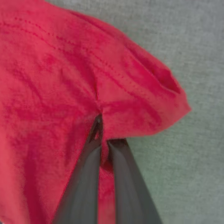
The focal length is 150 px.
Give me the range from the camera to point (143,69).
about 0.08 metres

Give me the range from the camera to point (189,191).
about 0.11 metres

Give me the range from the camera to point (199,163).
about 0.10 metres

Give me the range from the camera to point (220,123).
about 0.09 metres

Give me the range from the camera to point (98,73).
about 0.08 metres

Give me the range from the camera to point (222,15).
about 0.08 metres

